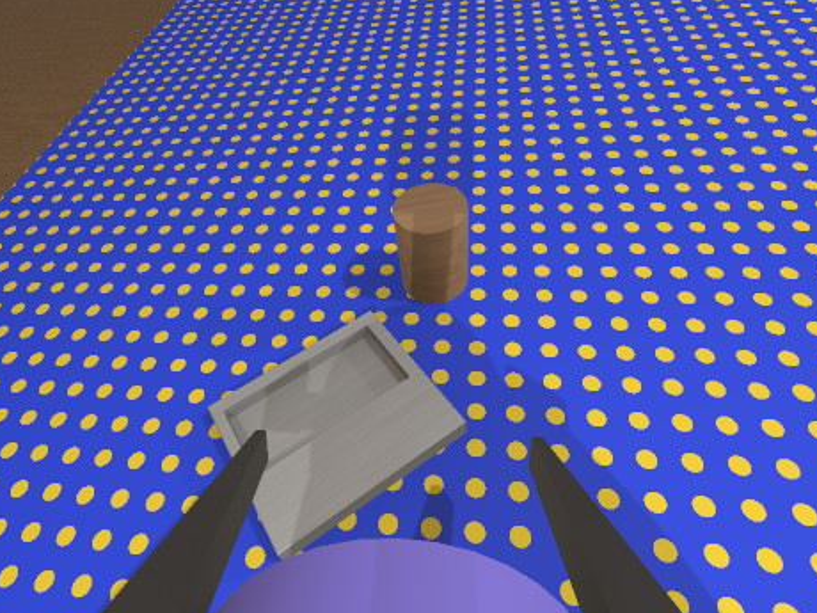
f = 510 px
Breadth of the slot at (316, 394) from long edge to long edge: 3.7 centimeters
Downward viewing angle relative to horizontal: 51 degrees
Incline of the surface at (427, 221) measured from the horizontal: 0 degrees
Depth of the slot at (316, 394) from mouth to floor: 0.8 centimeters
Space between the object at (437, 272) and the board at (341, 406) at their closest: 2.6 centimeters
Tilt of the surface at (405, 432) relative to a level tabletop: 0 degrees
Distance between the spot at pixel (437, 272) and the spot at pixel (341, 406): 7.9 centimeters
